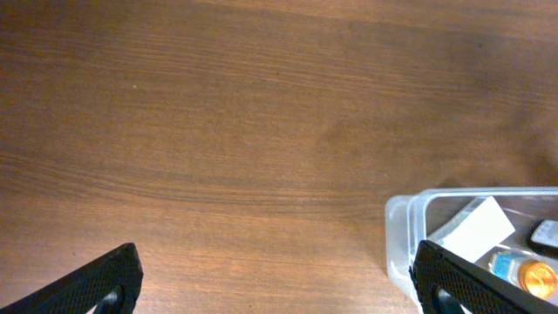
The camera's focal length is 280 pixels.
**Along the direction of approach, how far does the container located at (419, 213) lie ahead of the tips? No need to be exact.**
15 cm

**In which direction and by how much should the end effector translate sideways to align with the container located at (419, 213)? No need to be exact.**
Right: 14 cm

